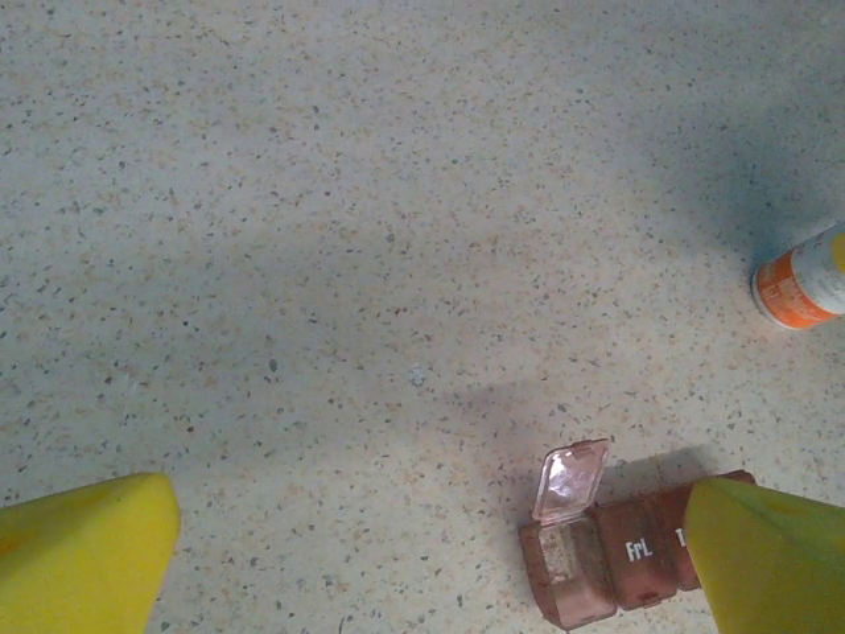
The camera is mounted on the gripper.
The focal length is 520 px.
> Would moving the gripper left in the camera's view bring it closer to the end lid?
No.
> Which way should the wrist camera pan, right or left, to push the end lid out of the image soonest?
Left.
